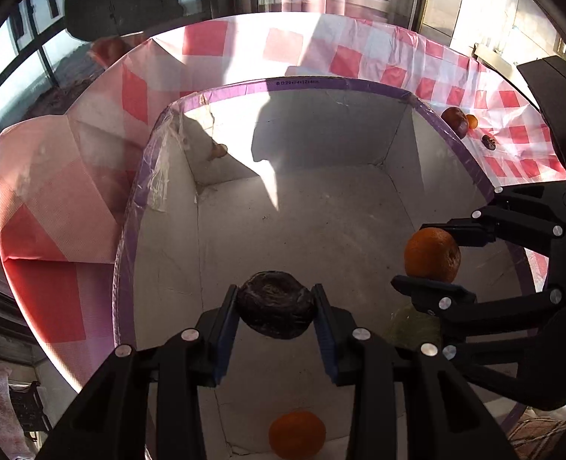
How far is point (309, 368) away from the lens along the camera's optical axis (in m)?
0.174

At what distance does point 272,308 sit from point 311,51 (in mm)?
355

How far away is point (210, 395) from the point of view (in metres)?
0.155

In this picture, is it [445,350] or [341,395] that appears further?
[341,395]

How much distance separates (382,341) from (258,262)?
16.1 centimetres

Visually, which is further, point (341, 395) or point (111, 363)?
point (341, 395)

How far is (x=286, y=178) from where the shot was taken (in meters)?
0.266

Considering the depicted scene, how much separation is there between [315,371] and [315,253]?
0.366ft

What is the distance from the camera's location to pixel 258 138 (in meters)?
0.226

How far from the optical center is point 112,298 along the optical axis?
85 millimetres

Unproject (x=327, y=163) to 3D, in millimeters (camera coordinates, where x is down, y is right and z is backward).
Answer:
(-81, 55, -272)

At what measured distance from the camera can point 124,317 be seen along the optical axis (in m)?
0.086

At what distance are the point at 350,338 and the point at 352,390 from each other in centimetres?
14.2

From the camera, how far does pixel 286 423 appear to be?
0.127m

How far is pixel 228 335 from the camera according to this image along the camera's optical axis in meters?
0.082

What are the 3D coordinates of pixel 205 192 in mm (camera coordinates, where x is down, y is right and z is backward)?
(-43, -89, -254)

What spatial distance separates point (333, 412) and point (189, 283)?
0.565 ft

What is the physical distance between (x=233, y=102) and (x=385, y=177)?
20.2 cm

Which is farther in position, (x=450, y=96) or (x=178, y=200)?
(x=450, y=96)

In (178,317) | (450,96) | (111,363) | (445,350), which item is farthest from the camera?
(450,96)

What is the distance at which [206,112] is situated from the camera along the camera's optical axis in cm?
18.0

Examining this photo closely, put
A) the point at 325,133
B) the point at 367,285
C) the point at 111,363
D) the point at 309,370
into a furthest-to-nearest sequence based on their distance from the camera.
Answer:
1. the point at 325,133
2. the point at 367,285
3. the point at 309,370
4. the point at 111,363

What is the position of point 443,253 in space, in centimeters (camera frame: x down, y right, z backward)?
(1.3, 9.7, -11.4)
